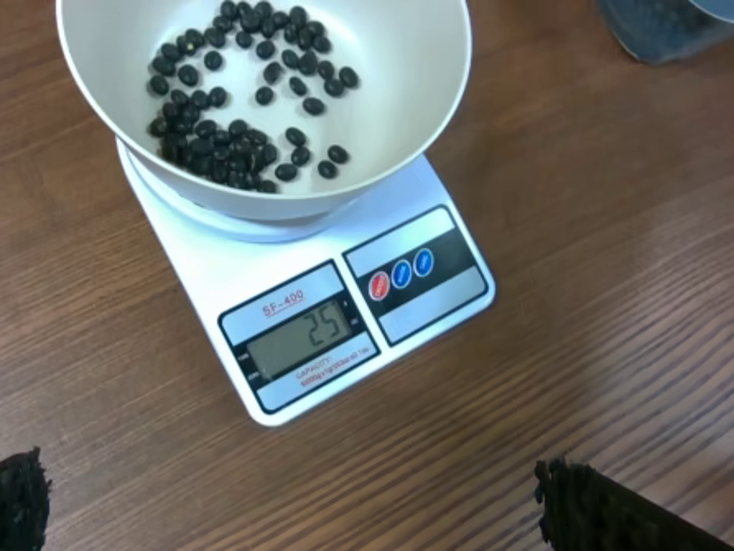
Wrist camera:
With 80 millimetres more along my pointing direction, would I still be short of the scale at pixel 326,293? Return a boolean.

true

To get the white bowl at pixel 399,38 straight ahead of the gripper, up or down in its camera view? Answer in a sentence.

Shift up, then it points at the white bowl at pixel 399,38.

Estimate the distance between the fingertips and the display. (Unit: millimetres) Tell me briefly.

Approximately 178 millimetres.

State whether the white bowl at pixel 399,38 appears left or right of the gripper. Tell me briefly.

Right!

How much reach is still needed along the approach axis to get level with the white bowl at pixel 399,38? (Unit: millimetres) Tell me briefly.

227 millimetres.

